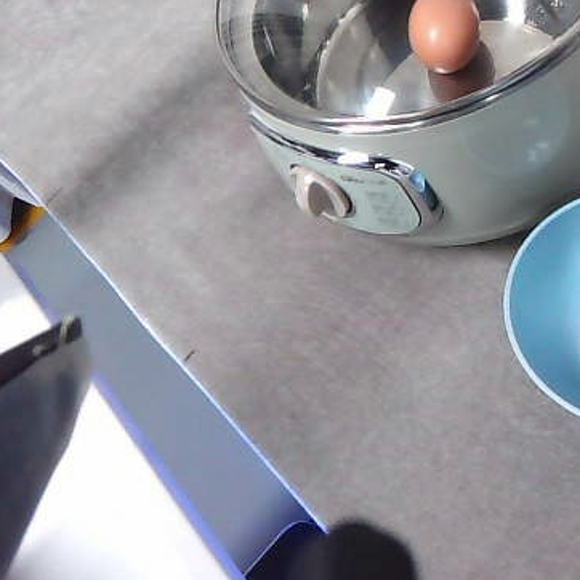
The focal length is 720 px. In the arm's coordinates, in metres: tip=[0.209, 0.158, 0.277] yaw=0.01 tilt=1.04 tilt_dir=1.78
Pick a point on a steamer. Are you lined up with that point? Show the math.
Steamer: at (459, 159)
Where the gripper would land if lowered vertically: (523, 578)
Offset right in the image: about 0.007 m (as if seen from straight overhead; perspective puts the point's pixel left of the landing spot)
Offset up in the image: about 0.161 m
Image right, in the arm's axes = (cos(yaw), sin(yaw)) = (cos(0.01), sin(0.01)) = (1.000, 0.010)
Image up, in the arm's axes = (-sin(yaw), cos(yaw)) = (-0.010, 1.000)
Move = offset right * image right + offset up * image up = 0.007 * (1.000, 0.010) + 0.161 * (-0.010, 1.000) = (0.005, 0.161) m
Target = tip + move = (0.209, 0.158) + (0.005, 0.161) = (0.214, 0.319) m
Distance to move = sqrt(0.005^2 + 0.161^2) = 0.161 m
Lined up (within 0.02 m)? 0.161 >= 0.02, so no
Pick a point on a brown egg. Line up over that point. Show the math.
Brown egg: at (443, 29)
Where the gripper would land if lowered vertically: (523, 578)
Offset right in the image: about 0.006 m (as if seen from straight overhead; perspective puts the point's pixel left of the landing spot)
Offset up in the image: about 0.267 m
Image right, in the arm's axes = (cos(yaw), sin(yaw)) = (cos(0.01), sin(0.01)) = (1.000, 0.010)
Image up, in the arm's axes = (-sin(yaw), cos(yaw)) = (-0.010, 1.000)
Move = offset right * image right + offset up * image up = 0.006 * (1.000, 0.010) + 0.267 * (-0.010, 1.000) = (0.003, 0.267) m
Target = tip + move = (0.209, 0.158) + (0.003, 0.267) = (0.212, 0.425) m
Distance to move = sqrt(0.003^2 + 0.267^2) = 0.267 m
Lined up before moving (within 0.02 m)? 0.267 >= 0.02, so no
